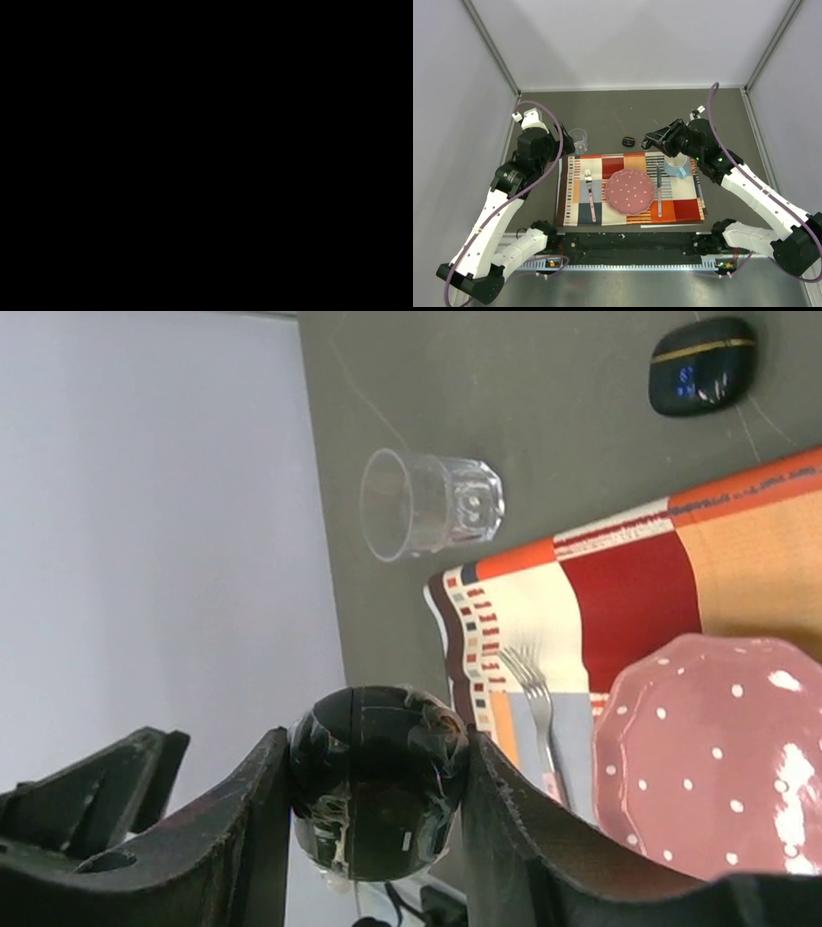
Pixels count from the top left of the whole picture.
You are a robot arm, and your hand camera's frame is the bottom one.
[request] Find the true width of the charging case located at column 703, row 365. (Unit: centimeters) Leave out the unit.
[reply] 5.1
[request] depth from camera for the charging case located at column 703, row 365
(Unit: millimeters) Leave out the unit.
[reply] 298
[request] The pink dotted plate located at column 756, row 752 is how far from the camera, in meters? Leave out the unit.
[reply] 0.311
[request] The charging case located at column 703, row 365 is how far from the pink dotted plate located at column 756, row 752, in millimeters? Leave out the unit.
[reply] 197
